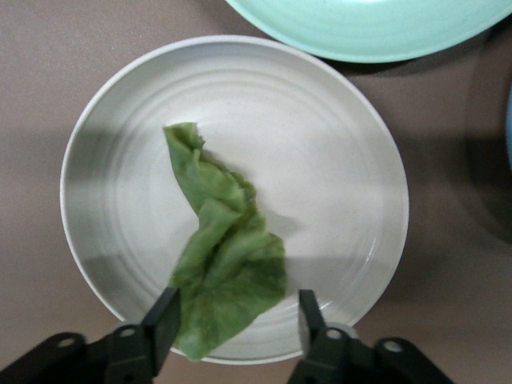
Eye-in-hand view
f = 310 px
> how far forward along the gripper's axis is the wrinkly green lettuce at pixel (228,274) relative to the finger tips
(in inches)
0.8 in in the pointing direction.
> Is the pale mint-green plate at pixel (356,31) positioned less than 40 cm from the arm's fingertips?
Yes
